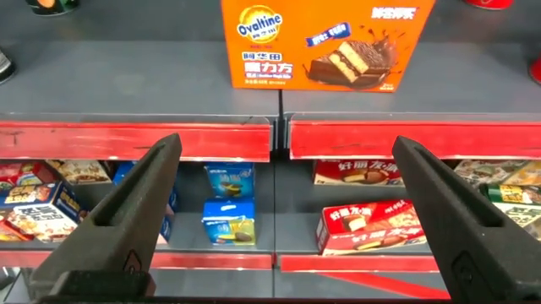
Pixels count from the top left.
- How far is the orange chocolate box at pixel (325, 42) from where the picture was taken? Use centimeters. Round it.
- It's roughly 27 centimeters from the lens.
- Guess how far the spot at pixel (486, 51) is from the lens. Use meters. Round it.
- About 0.35 meters from the camera.
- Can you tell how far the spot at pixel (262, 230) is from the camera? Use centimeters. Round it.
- It's roughly 64 centimeters from the lens.
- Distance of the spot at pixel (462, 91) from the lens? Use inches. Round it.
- Around 12 inches.
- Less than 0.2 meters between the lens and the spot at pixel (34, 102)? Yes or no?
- No
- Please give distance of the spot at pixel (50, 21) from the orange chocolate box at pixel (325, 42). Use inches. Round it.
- 16 inches
